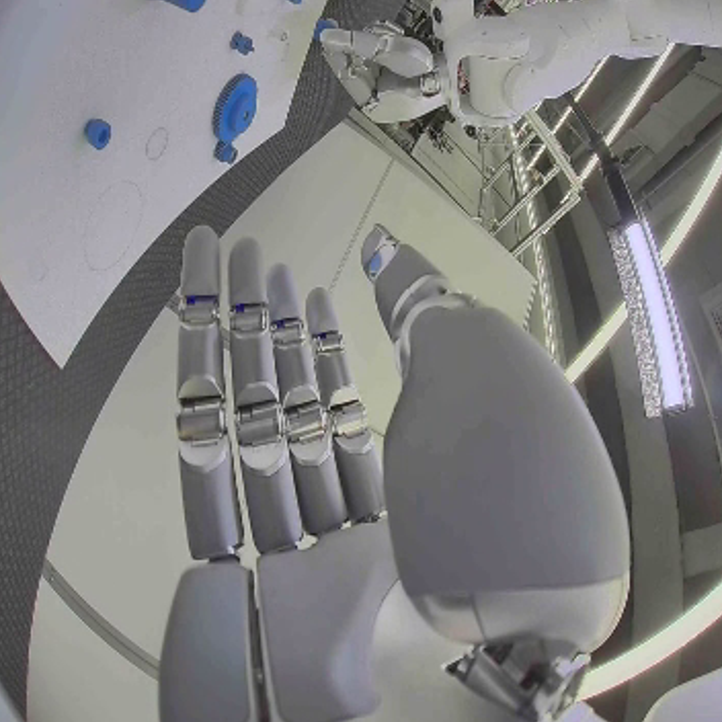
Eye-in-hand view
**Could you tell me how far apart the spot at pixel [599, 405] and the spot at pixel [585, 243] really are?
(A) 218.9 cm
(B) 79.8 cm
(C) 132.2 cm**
C

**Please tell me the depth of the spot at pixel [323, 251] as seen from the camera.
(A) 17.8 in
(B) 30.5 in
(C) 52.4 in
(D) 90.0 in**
C

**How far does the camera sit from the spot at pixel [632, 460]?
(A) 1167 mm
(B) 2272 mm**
A

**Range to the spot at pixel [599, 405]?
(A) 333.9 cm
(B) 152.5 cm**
B

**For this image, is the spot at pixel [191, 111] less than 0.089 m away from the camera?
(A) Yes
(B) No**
B

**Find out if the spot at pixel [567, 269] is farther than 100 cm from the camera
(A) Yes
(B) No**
A

